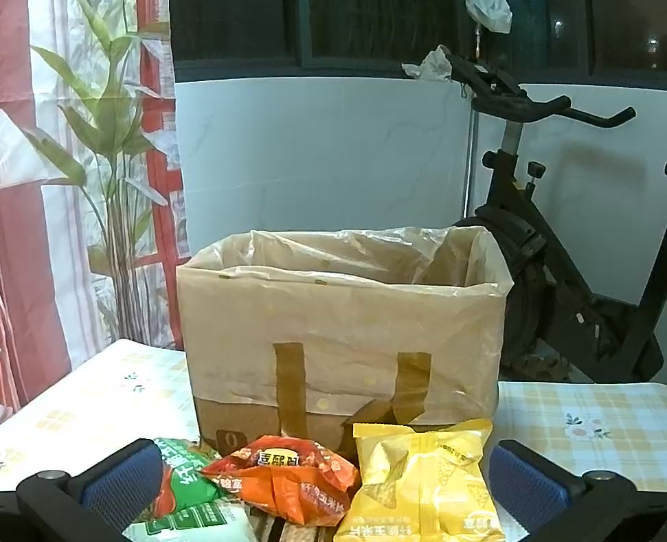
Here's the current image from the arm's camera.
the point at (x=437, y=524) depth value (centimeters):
33.6
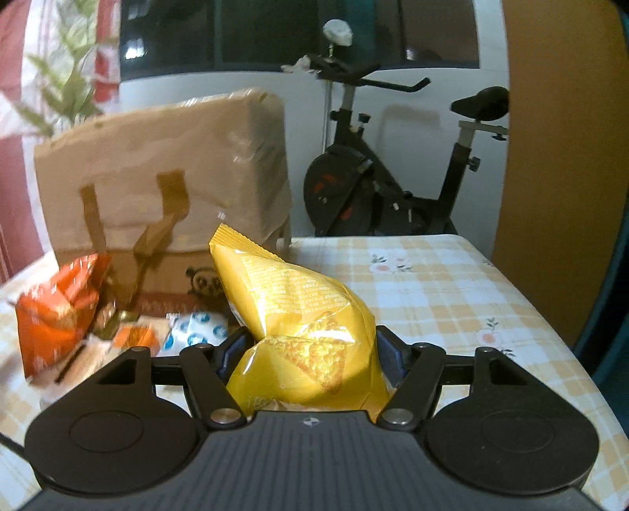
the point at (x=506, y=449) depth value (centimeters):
3.8
